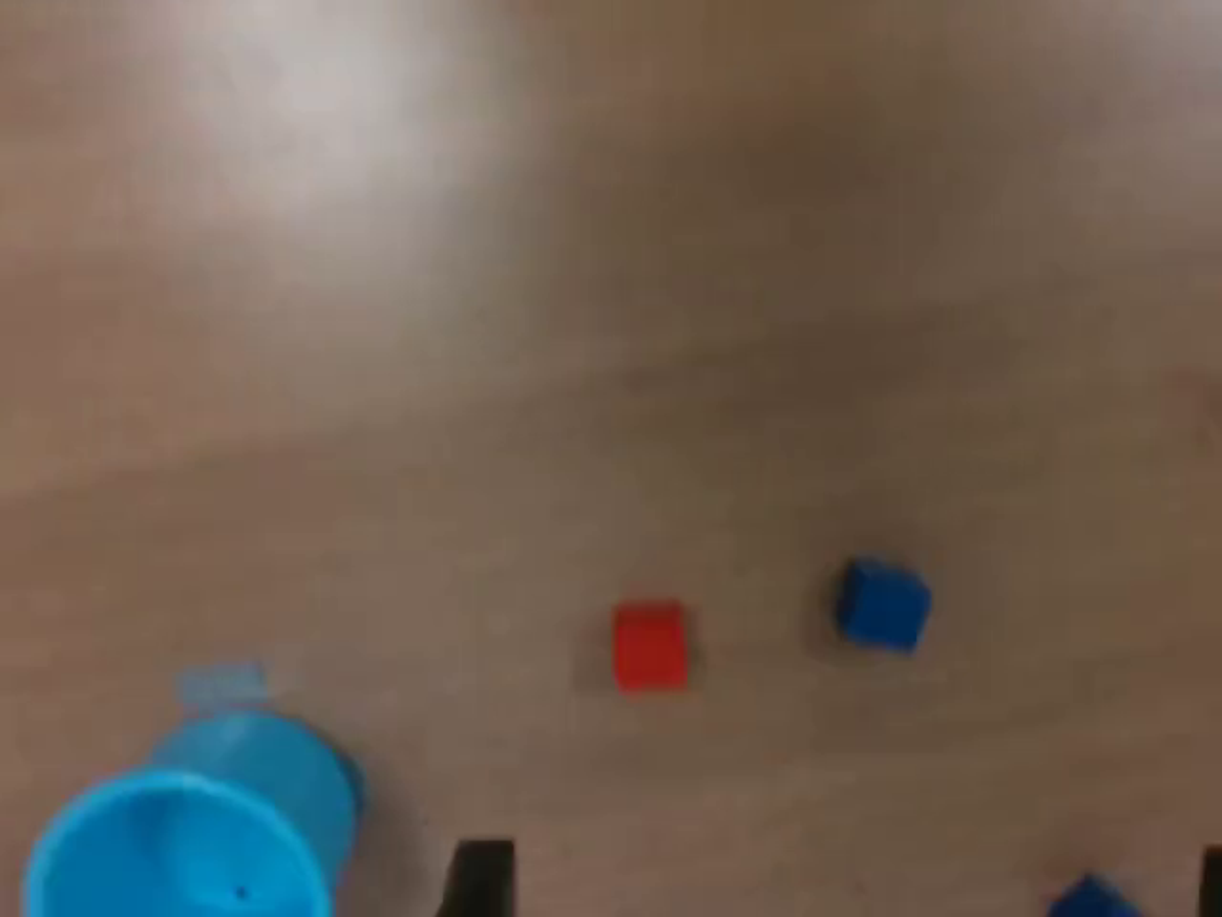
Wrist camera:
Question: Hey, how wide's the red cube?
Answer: 2.4 cm

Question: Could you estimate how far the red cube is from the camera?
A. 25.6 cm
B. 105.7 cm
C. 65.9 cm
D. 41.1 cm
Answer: D. 41.1 cm

